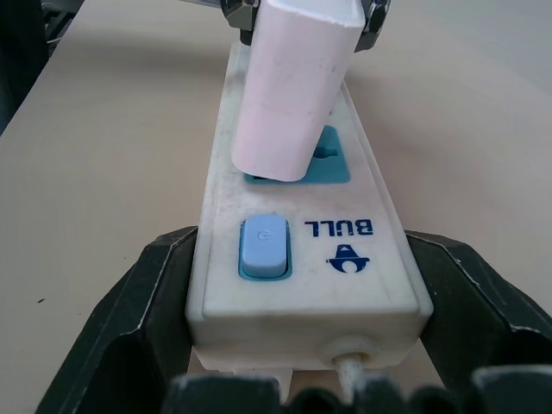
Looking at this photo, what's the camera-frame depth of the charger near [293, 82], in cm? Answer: 7.4 centimetres
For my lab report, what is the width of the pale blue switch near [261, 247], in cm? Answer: 1.2 centimetres
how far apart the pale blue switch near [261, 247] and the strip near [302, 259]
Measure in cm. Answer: 1.0 centimetres
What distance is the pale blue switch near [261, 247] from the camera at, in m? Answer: 0.080 metres
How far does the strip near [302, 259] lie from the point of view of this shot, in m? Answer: 0.083 metres
